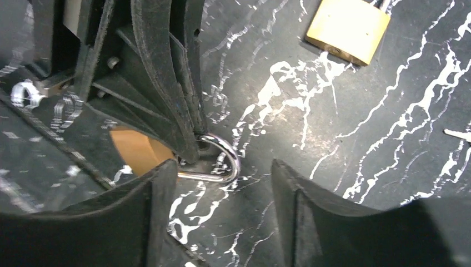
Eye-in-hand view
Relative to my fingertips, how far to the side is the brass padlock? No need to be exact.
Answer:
Right 118 mm
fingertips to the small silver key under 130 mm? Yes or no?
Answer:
No
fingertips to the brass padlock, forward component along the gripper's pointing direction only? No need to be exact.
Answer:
144 mm
